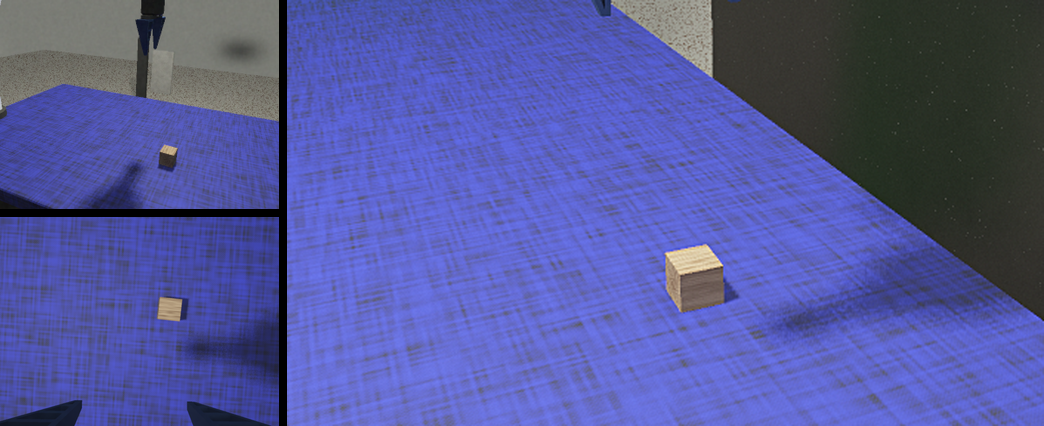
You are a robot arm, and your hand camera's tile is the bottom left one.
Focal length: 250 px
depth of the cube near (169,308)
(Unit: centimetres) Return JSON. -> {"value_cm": 34.3}
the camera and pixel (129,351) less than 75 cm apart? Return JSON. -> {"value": true}
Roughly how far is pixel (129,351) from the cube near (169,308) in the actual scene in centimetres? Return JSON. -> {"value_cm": 8.9}
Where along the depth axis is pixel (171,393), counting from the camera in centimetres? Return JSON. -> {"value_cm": 37.8}
